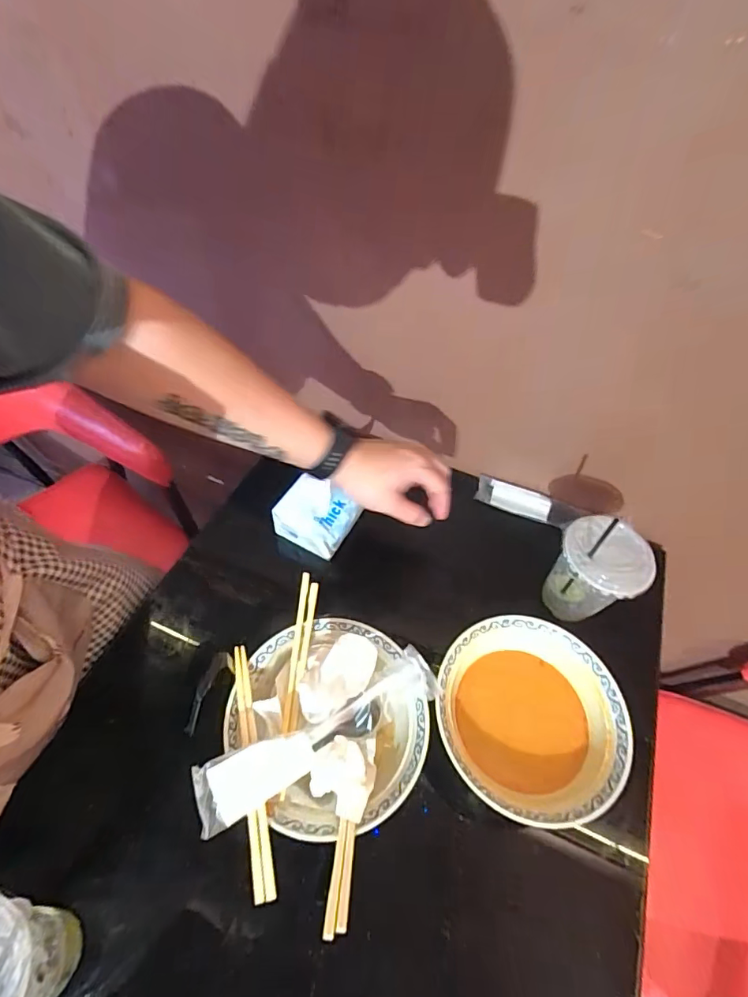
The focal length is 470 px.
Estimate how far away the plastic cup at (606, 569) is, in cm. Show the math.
Edge pixels: (545, 577), (656, 577)
Actual size ≈ 13.0 cm
Size in pixels = 656 − 545 = 111 px
Distance = focal length × actual size ÷ size in pixels = 470 × 13.0 ÷ 111 = 55.0 cm
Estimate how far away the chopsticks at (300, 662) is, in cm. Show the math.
Edge pixels: (311, 577), (288, 732)
Actual size ≈ 15.3 cm
Size in pixels = √((311 − 288)² + (732 − 577)²) = 157 px
Distance = focal length × actual size ÷ size in pixels = 470 × 15.3 ÷ 157 = 45.8 cm
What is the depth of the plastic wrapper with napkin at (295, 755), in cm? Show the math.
Edge pixels: (196, 805), (431, 670)
Actual size ≈ 23.7 cm
Size in pixels = √((431 − 196)² + (805 − 670)²) = 271 px
Distance = focal length × actual size ÷ size in pixels = 470 × 23.7 ÷ 271 = 41.1 cm
